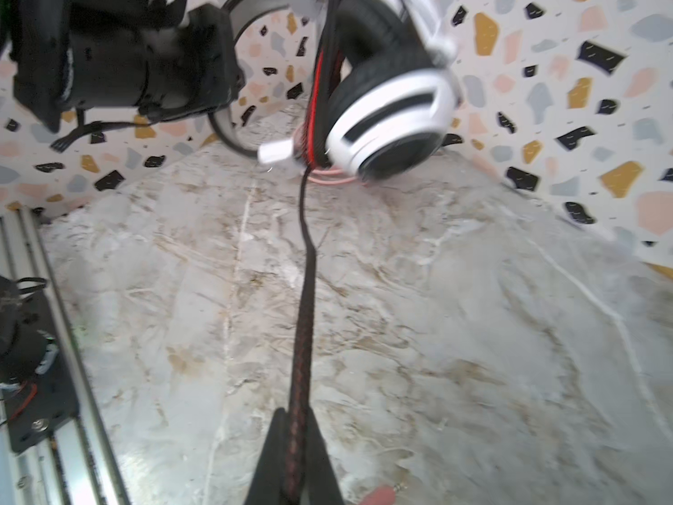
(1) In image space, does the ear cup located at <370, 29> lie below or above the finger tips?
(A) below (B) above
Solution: (B)
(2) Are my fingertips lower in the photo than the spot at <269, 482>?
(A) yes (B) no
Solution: (B)
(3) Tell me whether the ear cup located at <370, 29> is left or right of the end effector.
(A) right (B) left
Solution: (A)
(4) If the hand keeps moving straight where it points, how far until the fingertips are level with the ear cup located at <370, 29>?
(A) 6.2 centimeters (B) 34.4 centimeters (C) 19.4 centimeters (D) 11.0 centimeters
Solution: (C)
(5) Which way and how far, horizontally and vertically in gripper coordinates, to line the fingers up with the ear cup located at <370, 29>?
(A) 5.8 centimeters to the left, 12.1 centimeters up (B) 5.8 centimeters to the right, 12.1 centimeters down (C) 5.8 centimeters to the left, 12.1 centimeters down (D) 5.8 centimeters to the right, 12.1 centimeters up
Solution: (D)
